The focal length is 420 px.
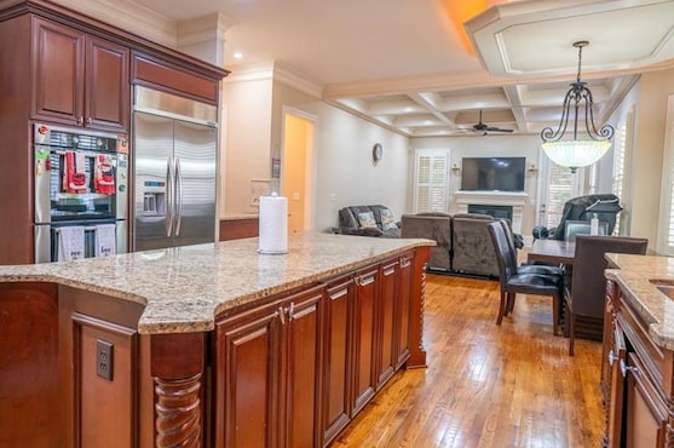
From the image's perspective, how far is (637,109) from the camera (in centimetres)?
518

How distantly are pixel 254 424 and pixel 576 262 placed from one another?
3.02 m

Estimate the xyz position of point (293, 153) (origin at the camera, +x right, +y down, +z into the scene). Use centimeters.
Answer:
(-82, -133, 778)

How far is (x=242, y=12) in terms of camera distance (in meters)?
4.00

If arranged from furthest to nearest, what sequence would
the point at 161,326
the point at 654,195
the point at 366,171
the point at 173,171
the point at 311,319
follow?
the point at 366,171 → the point at 654,195 → the point at 173,171 → the point at 311,319 → the point at 161,326

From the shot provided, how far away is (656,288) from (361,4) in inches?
128

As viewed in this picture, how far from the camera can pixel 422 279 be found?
3.10 meters

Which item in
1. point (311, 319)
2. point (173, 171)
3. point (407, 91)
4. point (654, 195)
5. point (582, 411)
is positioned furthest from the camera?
point (407, 91)

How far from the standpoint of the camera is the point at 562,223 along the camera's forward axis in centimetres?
623

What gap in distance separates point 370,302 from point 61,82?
264 cm

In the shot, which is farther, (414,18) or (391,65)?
(391,65)

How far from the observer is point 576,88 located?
4.48 meters

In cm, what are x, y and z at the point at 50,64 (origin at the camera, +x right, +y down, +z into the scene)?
(-200, -111, 280)

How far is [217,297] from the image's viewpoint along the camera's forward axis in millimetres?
1299

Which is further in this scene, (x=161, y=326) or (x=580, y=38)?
(x=580, y=38)

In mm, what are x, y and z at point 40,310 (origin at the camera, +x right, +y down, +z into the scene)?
(-1126, 328, 1551)

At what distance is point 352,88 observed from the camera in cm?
670

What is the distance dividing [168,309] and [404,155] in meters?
10.5

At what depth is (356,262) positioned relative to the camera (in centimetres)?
208

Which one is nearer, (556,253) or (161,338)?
(161,338)

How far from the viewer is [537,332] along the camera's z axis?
13.2ft

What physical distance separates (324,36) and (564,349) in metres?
3.88

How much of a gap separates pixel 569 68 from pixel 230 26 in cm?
370
